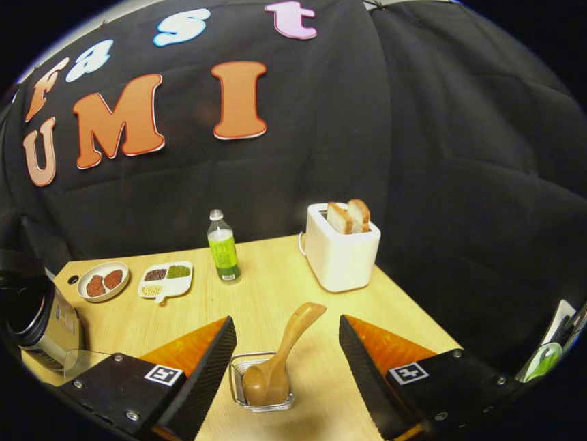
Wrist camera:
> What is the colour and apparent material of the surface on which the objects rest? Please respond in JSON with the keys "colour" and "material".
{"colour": "light brown", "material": "wood"}
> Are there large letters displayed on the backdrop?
Yes, there are.
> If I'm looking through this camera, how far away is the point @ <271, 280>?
531 mm
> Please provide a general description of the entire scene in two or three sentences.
A gripper with two orange and black fingers reaches over a table holding a wooden utensil in a small wire basket, a bottle with a green label, and dishes of food. A white toaster containing slices of bread stands towards the back. Behind the table hangs a black cloth decorated with large colourful letters.
